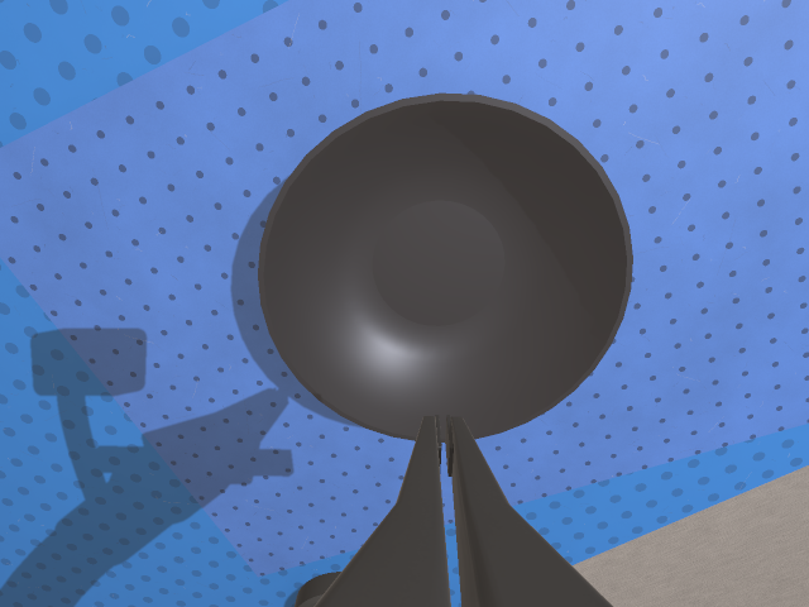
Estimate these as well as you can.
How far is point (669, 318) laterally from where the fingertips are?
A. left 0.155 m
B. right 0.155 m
B. right 0.155 m
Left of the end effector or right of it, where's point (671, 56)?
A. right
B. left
A. right
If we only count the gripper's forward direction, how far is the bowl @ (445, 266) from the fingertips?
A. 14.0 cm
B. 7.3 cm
A. 14.0 cm
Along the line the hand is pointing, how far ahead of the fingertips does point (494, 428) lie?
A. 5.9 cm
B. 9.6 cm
B. 9.6 cm
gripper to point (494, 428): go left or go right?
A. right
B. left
A. right
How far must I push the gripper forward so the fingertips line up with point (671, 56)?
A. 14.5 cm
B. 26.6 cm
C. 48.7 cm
A. 14.5 cm
